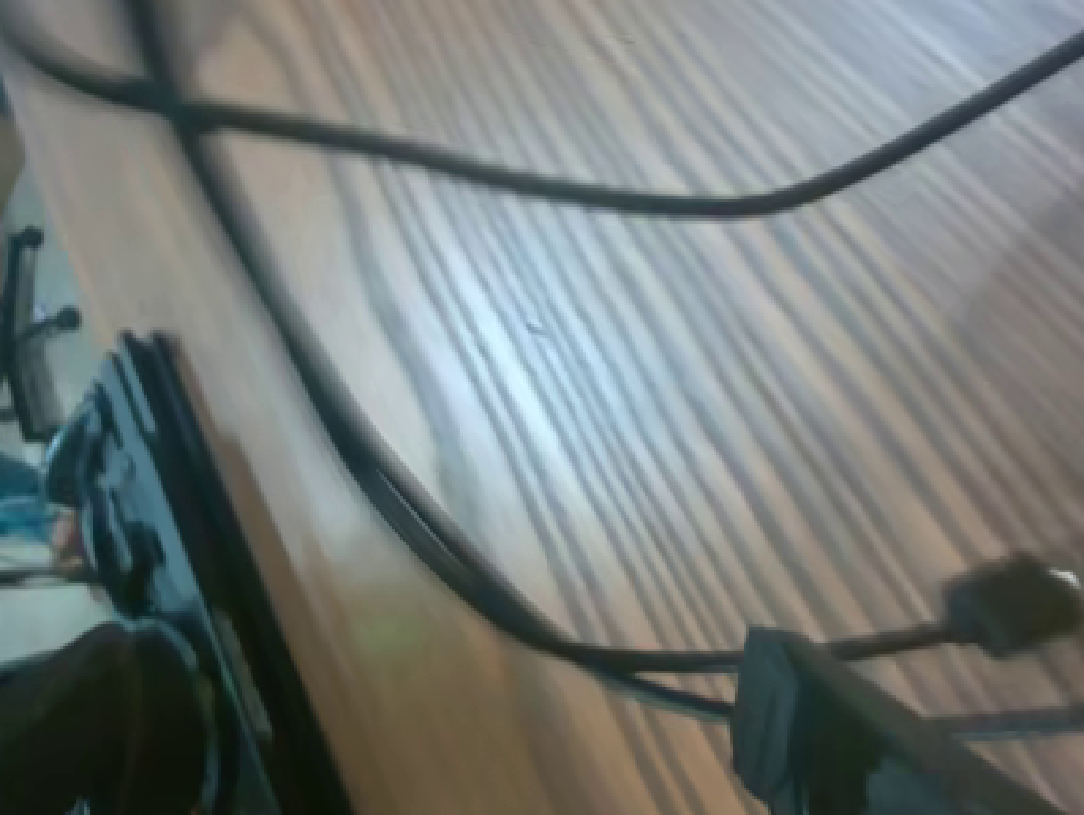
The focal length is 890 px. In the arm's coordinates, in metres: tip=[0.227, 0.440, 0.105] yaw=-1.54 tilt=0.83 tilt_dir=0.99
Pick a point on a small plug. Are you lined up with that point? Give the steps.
Small plug: pixel (1006, 595)
Going straight down, the gripper lands at: (834, 523)
Gap right in the picture ≈ 0.032 m
Gap up in the picture ≈ -0.009 m
Picture right, in the arm's axes = (cos(yaw), sin(yaw)) = (cos(-1.54), sin(-1.54)) = (0.031, -1.000)
Picture up, in the arm's axes = (-sin(yaw), cos(yaw)) = (1.000, 0.031)
Move = gap right × picture right + gap up × picture up = 0.032 × (0.031, -1.000) + (-0.009) × (1.000, 0.031) = (-0.008, -0.032) m
New position = tip + move = (0.227, 0.440) + (-0.008, -0.032) = (0.219, 0.408) m
Distance to move = √((-0.008)² + (-0.032)²) = 0.033 m
Lined up (within 0.02 m)? 0.033 ≥ 0.02, so no
